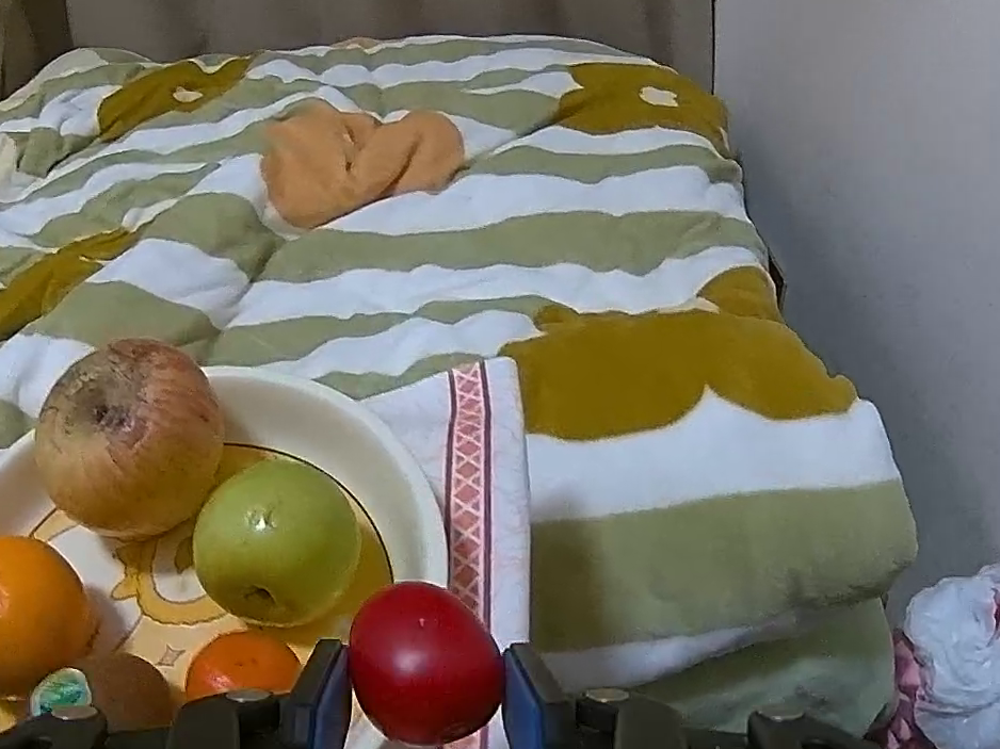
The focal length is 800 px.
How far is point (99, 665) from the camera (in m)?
0.225
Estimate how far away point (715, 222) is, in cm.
68.4
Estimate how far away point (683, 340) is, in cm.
46.6
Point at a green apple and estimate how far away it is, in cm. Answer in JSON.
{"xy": [276, 550], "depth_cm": 23.9}
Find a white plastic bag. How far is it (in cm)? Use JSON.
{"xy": [986, 636], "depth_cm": 49.4}
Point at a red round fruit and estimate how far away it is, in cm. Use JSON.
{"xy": [423, 665], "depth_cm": 13.2}
